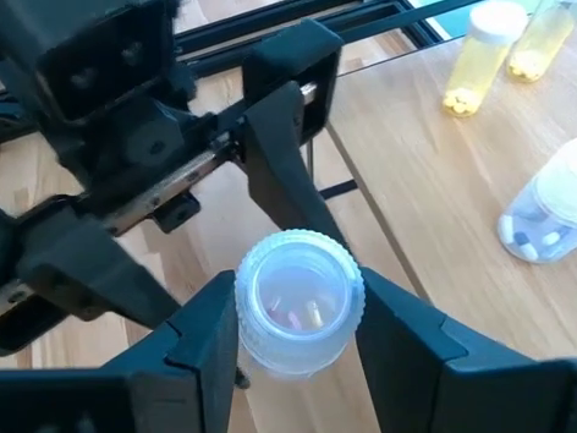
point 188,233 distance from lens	39.2 centimeters
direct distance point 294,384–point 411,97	23.3 centimeters
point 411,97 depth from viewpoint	26.6 centimeters
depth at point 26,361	33.5 centimeters
